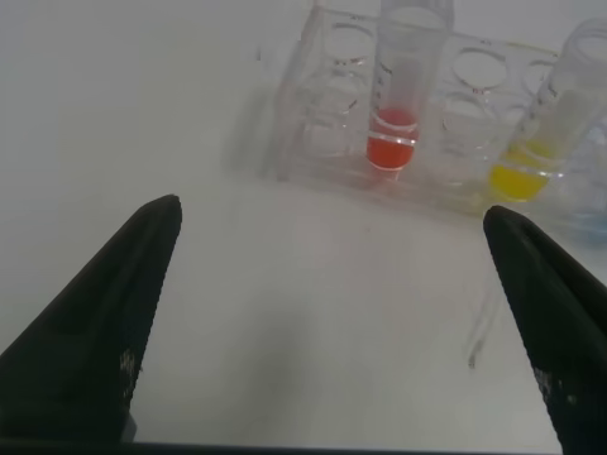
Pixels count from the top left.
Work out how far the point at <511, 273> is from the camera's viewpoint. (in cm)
~10.3 cm.
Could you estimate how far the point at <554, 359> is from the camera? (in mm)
~85 mm.
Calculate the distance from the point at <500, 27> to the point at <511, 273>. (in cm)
~30.7 cm.
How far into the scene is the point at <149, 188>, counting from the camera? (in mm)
~274 mm.
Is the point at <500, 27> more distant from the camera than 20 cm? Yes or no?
Yes.
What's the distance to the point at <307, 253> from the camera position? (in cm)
~25.2 cm.
